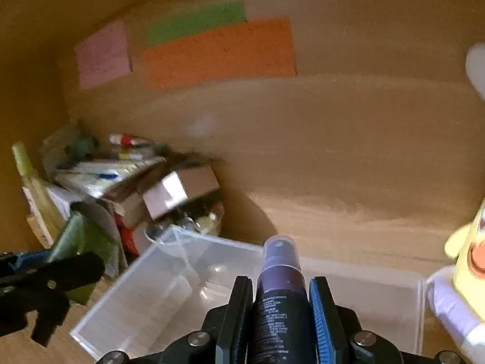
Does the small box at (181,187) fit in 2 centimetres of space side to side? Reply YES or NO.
NO.
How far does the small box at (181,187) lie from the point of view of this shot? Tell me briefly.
From the lens, the small box at (181,187) is about 30.4 centimetres away.
